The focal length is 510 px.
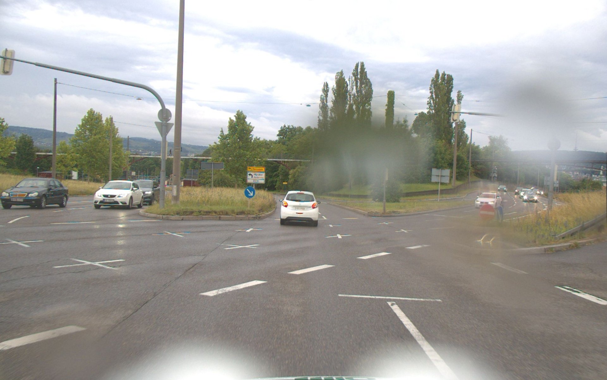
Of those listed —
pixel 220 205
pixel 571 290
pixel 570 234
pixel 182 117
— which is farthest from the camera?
pixel 220 205

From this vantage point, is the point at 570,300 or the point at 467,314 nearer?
the point at 467,314

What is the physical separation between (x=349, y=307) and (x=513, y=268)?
5.95m

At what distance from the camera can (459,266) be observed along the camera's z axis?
37.2ft

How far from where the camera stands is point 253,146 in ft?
223

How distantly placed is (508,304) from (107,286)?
589cm

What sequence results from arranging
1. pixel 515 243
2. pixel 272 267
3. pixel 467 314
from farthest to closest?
pixel 515 243 → pixel 272 267 → pixel 467 314

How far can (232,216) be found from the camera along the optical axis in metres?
23.1

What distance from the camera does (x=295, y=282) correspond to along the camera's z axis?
8560mm

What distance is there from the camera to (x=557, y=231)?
15.3 meters

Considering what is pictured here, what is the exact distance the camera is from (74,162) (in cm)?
7991

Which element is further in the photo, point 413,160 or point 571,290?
point 413,160

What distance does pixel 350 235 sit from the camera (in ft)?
61.3

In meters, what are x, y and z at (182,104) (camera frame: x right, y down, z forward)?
(-6.36, -3.98, 25.85)

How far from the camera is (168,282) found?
8.25m

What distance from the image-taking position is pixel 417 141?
7934cm

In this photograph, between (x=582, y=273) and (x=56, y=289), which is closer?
(x=56, y=289)

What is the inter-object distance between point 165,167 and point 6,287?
52.0ft

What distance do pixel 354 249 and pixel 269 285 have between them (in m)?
5.98

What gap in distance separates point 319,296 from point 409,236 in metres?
12.5

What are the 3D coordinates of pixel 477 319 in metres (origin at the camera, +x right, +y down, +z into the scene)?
(2.09, 1.56, 6.31)

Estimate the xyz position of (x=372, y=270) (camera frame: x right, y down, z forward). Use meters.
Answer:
(1.29, 1.60, 10.29)

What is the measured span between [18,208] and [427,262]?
869 inches
